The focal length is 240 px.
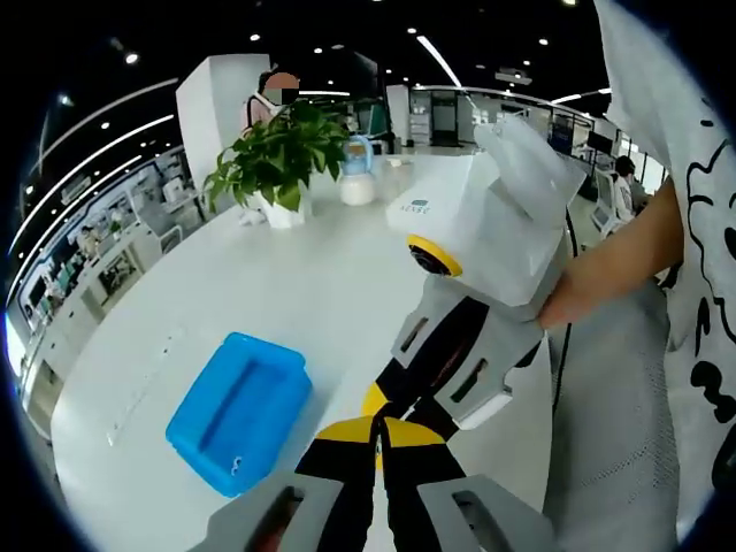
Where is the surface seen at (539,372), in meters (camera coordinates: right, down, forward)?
(0.199, 0.095, 0.247)

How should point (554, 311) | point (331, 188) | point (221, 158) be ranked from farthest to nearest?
point (331, 188) > point (221, 158) > point (554, 311)

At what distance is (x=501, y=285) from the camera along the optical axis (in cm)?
8.7

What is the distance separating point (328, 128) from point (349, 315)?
463 millimetres

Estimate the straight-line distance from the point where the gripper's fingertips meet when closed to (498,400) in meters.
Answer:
0.059

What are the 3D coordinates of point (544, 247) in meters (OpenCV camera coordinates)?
(0.067, -0.020, 0.081)

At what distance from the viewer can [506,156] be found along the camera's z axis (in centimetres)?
7.3

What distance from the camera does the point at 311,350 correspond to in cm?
30.9

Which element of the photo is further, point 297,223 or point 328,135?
point 297,223

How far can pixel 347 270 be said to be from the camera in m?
0.434

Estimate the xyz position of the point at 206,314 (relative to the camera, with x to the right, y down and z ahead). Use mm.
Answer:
(-335, 36, 380)

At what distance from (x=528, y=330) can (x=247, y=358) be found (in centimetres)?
31.8

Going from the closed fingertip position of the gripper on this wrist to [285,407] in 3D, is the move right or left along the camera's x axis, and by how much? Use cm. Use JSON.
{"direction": "left", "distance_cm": 10.1}

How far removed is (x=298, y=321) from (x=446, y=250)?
1.008 ft

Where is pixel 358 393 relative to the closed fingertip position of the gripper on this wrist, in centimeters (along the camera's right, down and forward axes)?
(-2.9, 5.1, 14.2)

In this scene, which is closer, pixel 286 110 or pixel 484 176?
pixel 484 176

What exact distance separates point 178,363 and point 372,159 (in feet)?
2.170

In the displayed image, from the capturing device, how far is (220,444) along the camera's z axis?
0.201m

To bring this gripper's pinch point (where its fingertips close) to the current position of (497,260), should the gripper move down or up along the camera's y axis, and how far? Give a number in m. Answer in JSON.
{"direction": "up", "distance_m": 0.072}

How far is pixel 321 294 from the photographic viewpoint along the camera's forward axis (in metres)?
0.391

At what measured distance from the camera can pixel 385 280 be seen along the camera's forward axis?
0.405 meters

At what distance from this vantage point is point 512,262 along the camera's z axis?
8.4 cm

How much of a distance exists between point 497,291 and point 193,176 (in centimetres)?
341.6

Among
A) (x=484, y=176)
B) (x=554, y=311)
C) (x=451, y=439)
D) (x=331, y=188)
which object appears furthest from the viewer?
(x=331, y=188)

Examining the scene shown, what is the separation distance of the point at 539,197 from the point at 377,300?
30.8cm

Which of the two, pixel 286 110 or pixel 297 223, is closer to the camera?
pixel 286 110

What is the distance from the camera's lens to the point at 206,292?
17.05 inches
